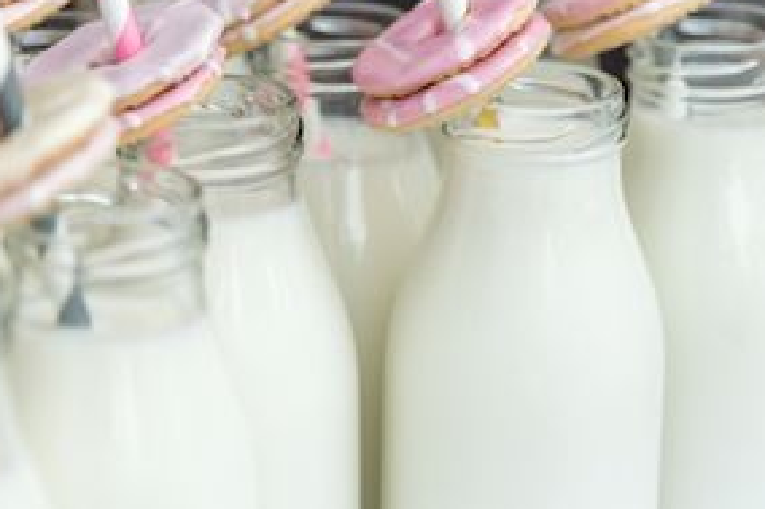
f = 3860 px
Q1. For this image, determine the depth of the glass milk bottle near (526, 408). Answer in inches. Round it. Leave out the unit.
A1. 33

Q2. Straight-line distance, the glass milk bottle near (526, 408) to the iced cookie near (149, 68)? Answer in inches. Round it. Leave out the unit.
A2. 4

